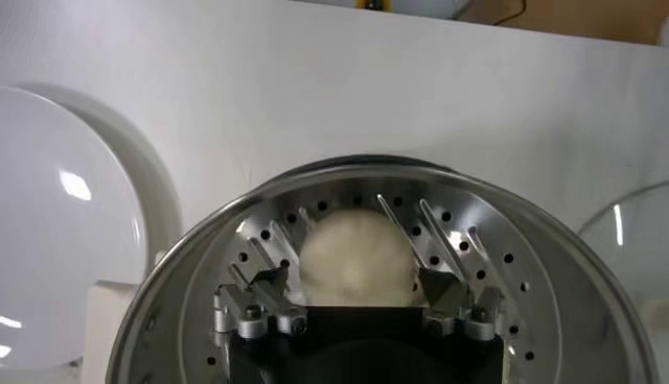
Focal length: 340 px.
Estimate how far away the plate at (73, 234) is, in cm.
38.5
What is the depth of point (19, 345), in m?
0.400
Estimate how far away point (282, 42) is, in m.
0.361
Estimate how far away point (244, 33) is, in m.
0.360
